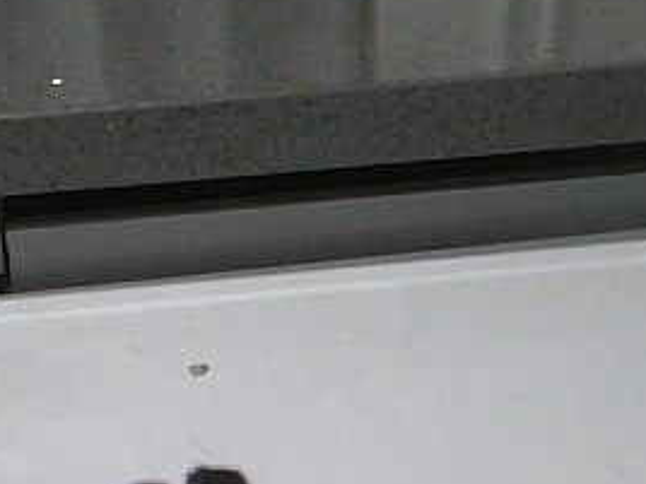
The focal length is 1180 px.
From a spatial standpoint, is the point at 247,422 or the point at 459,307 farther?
the point at 459,307

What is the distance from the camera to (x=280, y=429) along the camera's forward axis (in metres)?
0.47

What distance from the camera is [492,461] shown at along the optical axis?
1.498ft

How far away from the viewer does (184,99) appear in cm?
54.6

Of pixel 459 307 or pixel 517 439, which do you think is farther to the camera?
pixel 459 307

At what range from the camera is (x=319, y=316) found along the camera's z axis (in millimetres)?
558

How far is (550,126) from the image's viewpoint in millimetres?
585

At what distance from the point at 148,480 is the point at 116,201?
187 mm

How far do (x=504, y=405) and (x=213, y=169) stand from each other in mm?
173

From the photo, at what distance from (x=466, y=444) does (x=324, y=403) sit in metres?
0.06

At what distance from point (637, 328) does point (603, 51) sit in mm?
140

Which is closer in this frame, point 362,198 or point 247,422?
point 247,422

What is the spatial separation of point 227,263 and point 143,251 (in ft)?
0.14

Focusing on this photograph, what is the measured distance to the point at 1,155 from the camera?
0.53 metres

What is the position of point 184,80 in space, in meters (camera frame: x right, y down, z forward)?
(-0.067, -0.079, 0.573)

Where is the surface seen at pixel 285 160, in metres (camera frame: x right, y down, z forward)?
(-0.018, -0.039, 0.564)

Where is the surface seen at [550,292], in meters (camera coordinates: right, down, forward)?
(0.106, 0.024, 0.580)

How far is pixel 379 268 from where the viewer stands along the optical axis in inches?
23.78

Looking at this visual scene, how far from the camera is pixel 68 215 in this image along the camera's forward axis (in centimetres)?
58.1

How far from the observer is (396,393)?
0.50m

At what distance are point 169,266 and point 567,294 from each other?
7.54 inches
